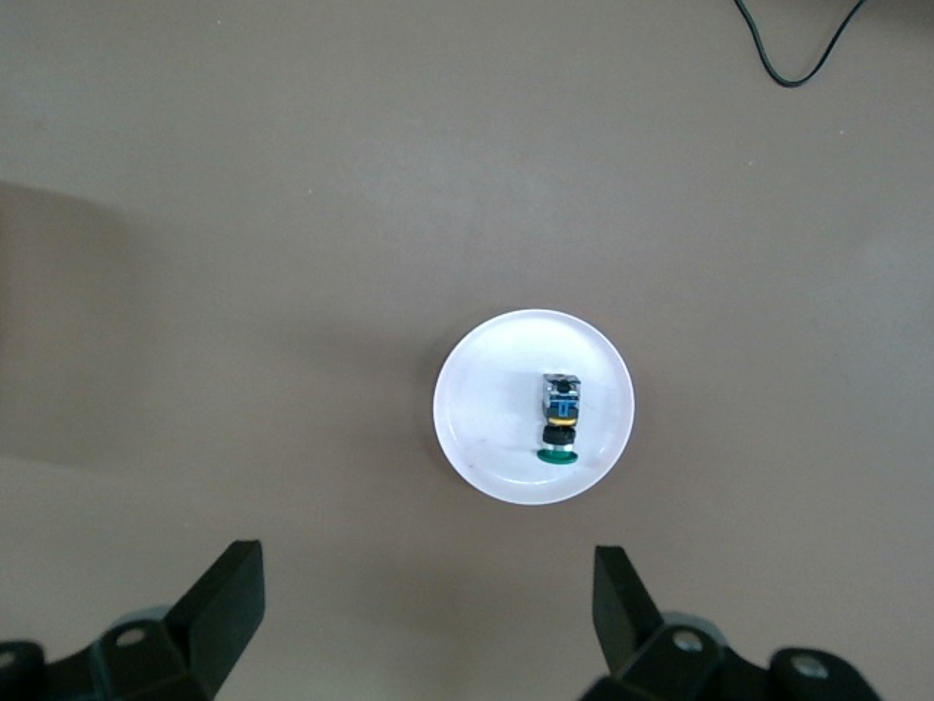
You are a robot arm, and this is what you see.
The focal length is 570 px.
How far ahead of your fingertips is the green-capped switch at pixel (559, 416), counting only the way the gripper faces?
Approx. 339 mm
Fingertips to the white plate at pixel (482, 380), what's the distance?
Approx. 372 mm
Sideways move to line up with the green-capped switch at pixel (559, 416), please.
Right: 93 mm
